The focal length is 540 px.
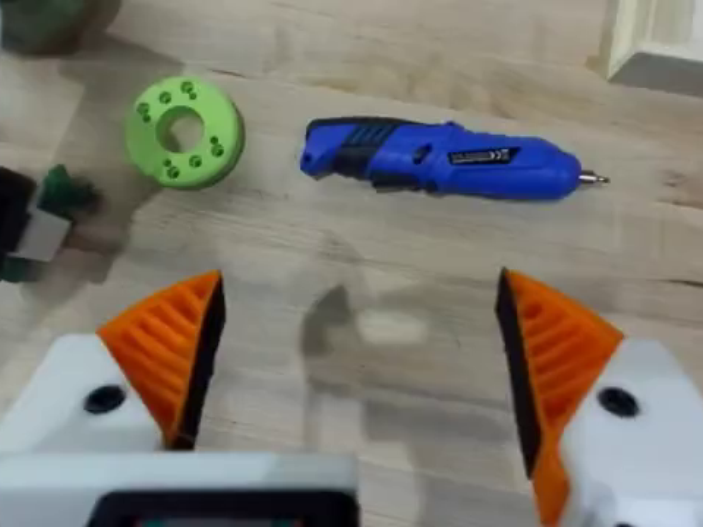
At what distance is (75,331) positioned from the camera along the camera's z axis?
0.426 m

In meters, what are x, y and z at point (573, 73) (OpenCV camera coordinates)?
(0.177, -0.152, 0.426)

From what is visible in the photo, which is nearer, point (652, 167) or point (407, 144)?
point (407, 144)

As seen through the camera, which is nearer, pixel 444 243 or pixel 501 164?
pixel 501 164

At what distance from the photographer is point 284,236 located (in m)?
0.424

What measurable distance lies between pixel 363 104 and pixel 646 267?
25.3cm

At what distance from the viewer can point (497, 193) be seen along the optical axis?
1.294 feet

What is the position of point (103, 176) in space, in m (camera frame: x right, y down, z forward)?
(-0.203, -0.071, 0.434)

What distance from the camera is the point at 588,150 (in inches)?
16.54

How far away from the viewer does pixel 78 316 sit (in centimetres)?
42.6

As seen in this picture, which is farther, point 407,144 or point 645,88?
point 645,88

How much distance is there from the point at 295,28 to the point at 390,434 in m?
0.334

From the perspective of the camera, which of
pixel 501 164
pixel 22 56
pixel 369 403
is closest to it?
pixel 501 164

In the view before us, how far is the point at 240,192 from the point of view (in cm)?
42.9

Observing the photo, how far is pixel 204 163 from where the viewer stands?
41.0 centimetres

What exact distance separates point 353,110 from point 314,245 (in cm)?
11.4

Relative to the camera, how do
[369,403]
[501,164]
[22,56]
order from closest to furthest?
[501,164] → [369,403] → [22,56]

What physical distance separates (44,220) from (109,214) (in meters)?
0.073

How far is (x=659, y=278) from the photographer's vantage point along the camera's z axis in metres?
0.410

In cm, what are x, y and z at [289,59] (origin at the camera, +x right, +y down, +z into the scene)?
(-5.1, -16.8, 43.6)

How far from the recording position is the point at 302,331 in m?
0.418

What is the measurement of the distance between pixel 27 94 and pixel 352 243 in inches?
11.82

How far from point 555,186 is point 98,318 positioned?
36.4 centimetres
